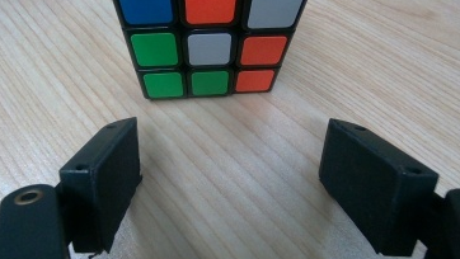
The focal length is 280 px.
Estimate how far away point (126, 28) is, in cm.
7.8
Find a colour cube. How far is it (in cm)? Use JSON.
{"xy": [210, 23], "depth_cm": 7.8}
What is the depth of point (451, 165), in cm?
10.5
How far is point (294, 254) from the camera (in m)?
0.091
